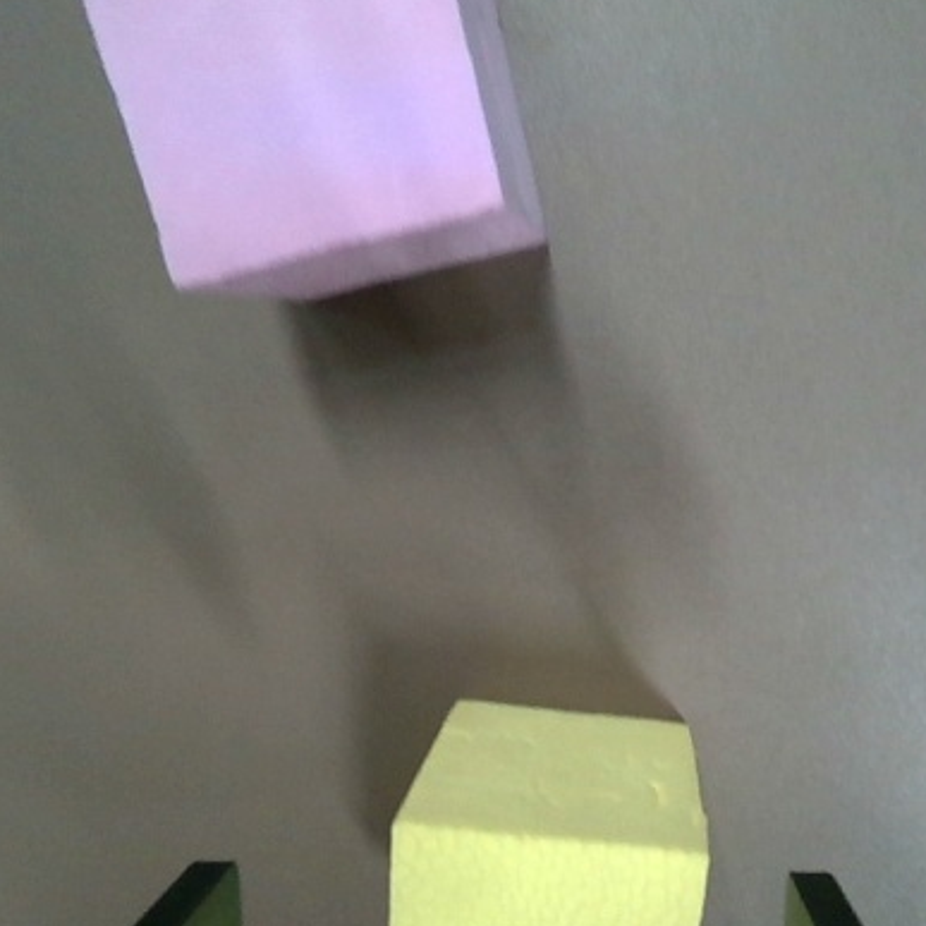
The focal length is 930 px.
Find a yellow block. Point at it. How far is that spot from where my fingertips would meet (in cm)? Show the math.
Where the fingertips would meet: at (514, 918), depth ≈ 16.4 cm
Yellow block: at (546, 905), depth ≈ 17.3 cm
Ahead = object depth - fingertip depth = 17.3 - 16.4 = 0.9 cm
Right of the fingertips ≈ 0.6 cm
Down from the fingertips ≈ 0.1 cm
Straight-line distance = sqrt(ahead^2 + right^2 + down^2) = sqrt(0.9^2 + 0.6^2 + 0.1^2) = 1.1 cm
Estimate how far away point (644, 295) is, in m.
0.206
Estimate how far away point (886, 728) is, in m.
0.224
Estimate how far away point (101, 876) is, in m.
0.253
